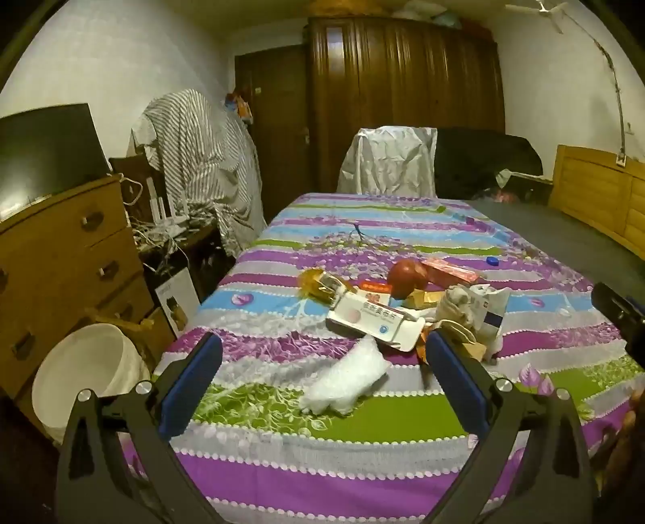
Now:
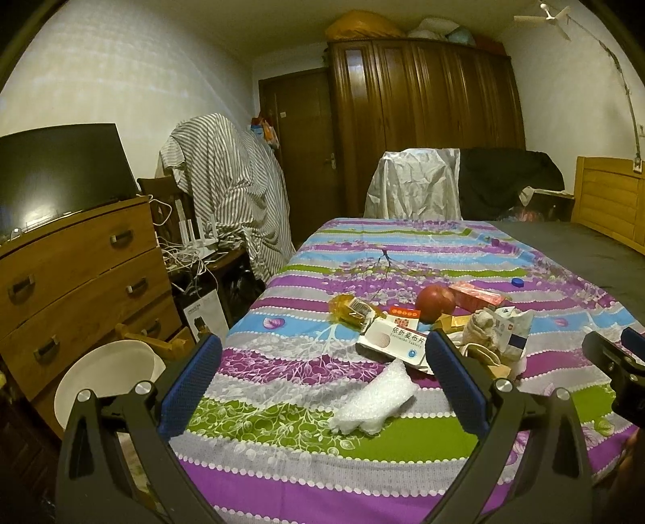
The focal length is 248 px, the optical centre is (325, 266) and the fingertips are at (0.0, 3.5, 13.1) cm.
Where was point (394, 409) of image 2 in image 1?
[366, 388]
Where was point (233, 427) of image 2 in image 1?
[202, 410]
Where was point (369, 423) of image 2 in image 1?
[341, 402]
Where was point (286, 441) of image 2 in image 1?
[257, 423]
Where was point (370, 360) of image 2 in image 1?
[340, 336]
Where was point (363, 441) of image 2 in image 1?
[335, 422]
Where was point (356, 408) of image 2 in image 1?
[327, 387]
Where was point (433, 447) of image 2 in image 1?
[409, 427]
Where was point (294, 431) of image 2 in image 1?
[264, 412]
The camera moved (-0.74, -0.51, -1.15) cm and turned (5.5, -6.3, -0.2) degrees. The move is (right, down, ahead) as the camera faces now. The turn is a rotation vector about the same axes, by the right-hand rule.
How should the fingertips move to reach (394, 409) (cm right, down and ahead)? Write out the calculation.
Match in image 1: (366, 388)
Lens distortion: too large to triangulate
Depth ~ 23.3 cm
Right of the camera ~ 7.7 cm
Down from the camera ~ 15.9 cm
From the fingertips = (right, down, depth) - fingertips = (7.7, 15.9, 23.3) - (0.0, 3.5, 13.1) = (7.7, 12.4, 10.2) cm
Is that point where the fingertips would close? no
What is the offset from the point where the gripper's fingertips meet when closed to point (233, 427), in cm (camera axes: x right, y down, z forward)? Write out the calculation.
Match in image 1: (202, 410)
Lens distortion: too large to triangulate
Depth ~ 22.1 cm
Right of the camera ~ -10.4 cm
Down from the camera ~ 18.2 cm
From the fingertips = (right, down, depth) - fingertips = (-10.4, 18.2, 22.1) - (0.0, 3.5, 13.1) = (-10.4, 14.7, 9.0) cm
Is that point where the fingertips would close? no
